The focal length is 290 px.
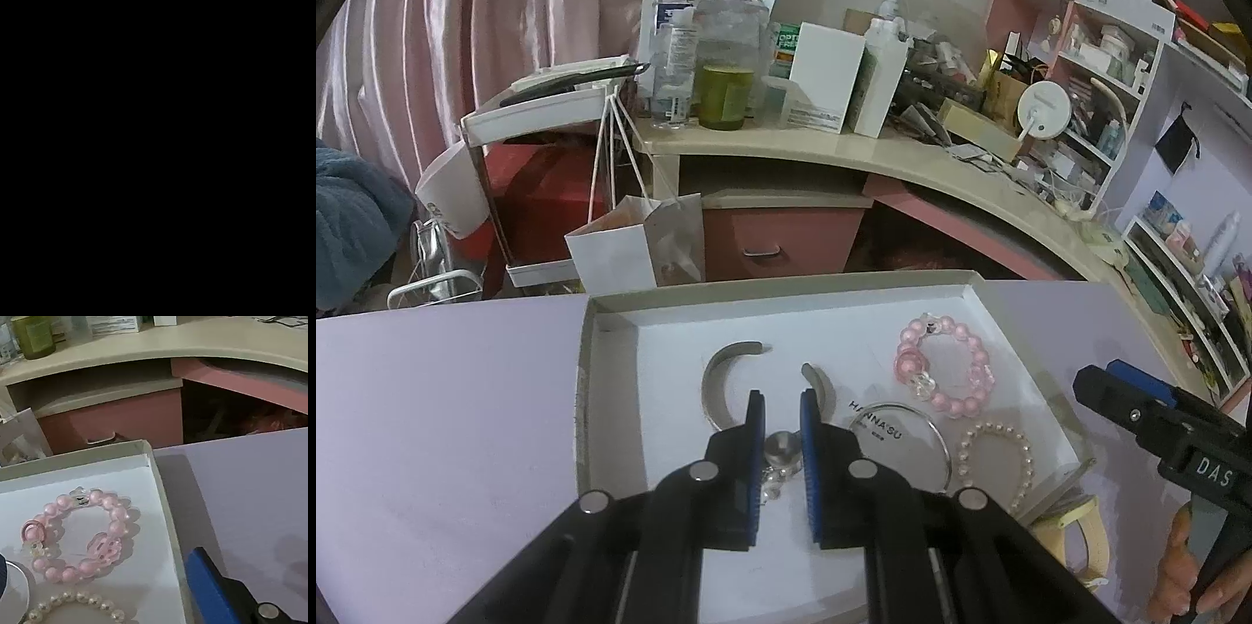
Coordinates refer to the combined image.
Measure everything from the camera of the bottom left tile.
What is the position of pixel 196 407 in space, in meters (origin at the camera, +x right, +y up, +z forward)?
(0.132, 0.187, 0.861)

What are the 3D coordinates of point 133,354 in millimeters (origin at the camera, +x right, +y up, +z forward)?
(-30, 208, 495)

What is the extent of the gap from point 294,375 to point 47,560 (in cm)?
52.1

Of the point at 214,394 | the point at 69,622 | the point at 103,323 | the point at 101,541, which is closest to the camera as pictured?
the point at 69,622

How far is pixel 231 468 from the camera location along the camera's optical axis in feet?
0.836

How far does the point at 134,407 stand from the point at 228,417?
38.7 cm

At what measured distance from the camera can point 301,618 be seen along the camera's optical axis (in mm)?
157

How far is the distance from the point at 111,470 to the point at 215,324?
474 millimetres

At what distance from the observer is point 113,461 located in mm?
255

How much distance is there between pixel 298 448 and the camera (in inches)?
10.45

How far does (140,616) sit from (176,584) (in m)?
0.031

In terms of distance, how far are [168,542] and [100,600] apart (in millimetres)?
63

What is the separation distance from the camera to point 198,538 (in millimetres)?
209

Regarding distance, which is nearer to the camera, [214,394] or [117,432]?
[117,432]

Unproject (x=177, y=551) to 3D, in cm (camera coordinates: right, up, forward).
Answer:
(1.6, -5.2, 18.2)

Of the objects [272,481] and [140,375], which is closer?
[272,481]

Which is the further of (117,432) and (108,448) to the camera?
(117,432)

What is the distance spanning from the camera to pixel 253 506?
224 millimetres

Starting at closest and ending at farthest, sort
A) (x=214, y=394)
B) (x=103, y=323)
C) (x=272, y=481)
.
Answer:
(x=272, y=481)
(x=103, y=323)
(x=214, y=394)

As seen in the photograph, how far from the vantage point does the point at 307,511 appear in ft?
0.704

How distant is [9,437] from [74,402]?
149 millimetres

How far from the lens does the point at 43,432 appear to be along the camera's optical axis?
594 mm

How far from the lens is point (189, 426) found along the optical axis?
2.840ft
